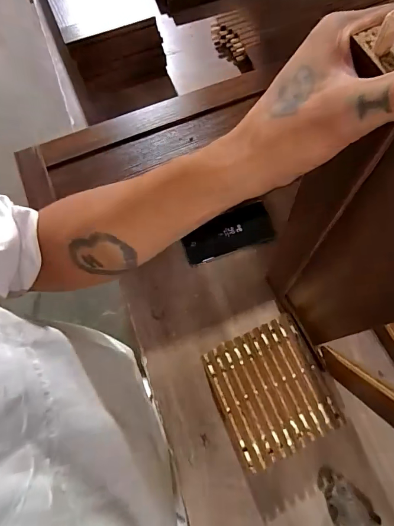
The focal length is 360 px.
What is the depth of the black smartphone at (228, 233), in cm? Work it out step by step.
Opposite edges: (182, 246), (270, 218)
Actual span across the line of sight: about 16.6 cm
Span in pixels = sqrt((270 - 182)^2 + (246 - 218)^2) = 92 px
Depth = focal length * actual span / span in pixels = 360 * 16.6 / 92 = 65.0 cm
